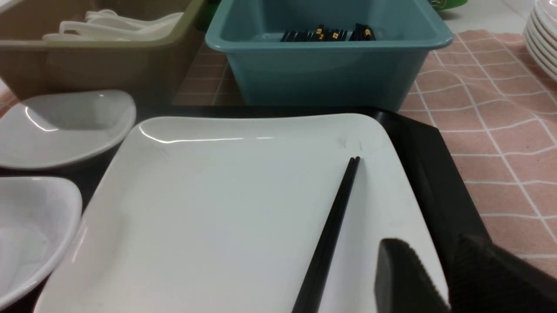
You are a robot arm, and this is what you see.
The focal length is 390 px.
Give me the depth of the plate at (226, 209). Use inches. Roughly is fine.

12 in

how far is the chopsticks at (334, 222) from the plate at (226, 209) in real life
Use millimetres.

86 mm

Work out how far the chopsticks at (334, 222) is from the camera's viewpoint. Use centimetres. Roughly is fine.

30 cm

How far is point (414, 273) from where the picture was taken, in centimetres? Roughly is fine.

9 cm

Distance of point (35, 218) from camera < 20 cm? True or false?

false

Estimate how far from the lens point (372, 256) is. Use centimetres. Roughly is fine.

28 cm

